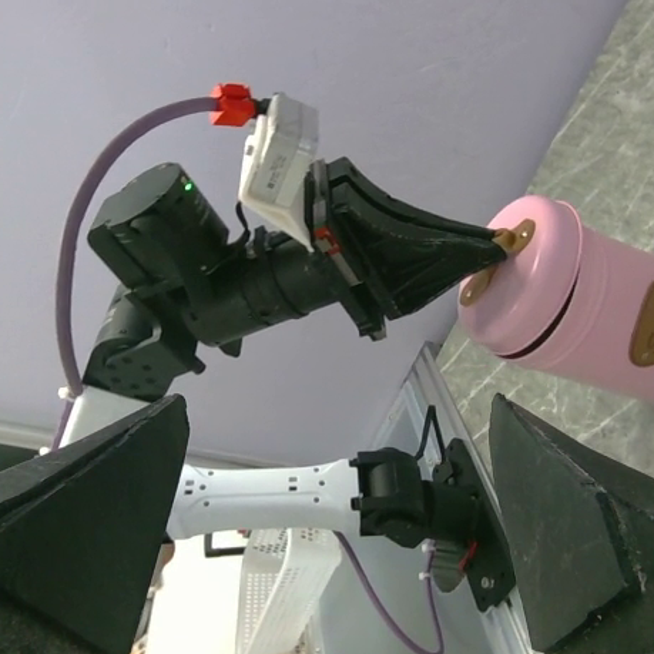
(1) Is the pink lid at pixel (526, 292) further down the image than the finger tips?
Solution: No.
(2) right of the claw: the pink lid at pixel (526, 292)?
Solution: Yes.
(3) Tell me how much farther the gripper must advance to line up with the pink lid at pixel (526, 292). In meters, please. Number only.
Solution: 0.158
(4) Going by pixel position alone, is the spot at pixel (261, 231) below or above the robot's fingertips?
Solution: Above.
